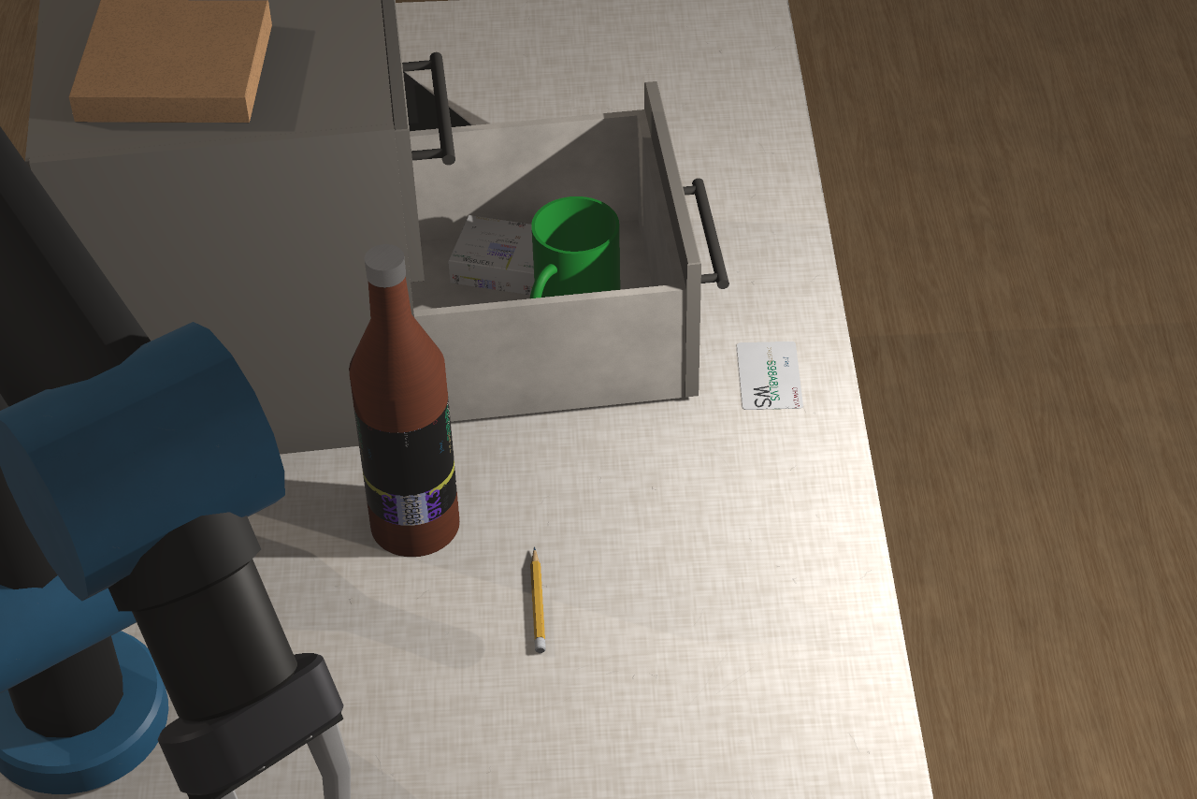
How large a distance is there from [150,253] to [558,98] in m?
0.648

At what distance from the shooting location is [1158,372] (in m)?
2.850

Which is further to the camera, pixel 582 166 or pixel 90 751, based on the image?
pixel 582 166

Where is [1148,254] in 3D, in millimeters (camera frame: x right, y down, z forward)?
(760, -201, 3014)

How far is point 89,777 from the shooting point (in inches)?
65.10

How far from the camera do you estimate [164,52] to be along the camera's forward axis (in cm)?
171.5

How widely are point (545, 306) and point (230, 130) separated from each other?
0.317m

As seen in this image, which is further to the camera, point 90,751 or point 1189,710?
point 1189,710

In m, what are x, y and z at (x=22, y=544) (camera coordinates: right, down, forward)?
(-0.403, 0.102, 1.526)

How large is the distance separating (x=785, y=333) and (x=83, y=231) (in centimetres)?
65.3

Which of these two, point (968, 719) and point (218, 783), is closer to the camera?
point (218, 783)

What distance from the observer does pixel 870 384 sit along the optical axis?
2843 mm

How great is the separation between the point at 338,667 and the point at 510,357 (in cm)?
31.5

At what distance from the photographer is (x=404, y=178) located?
172.9 cm

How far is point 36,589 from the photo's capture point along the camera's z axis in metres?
1.550

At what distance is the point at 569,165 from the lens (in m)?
2.057

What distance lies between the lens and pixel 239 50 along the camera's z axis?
5.628ft

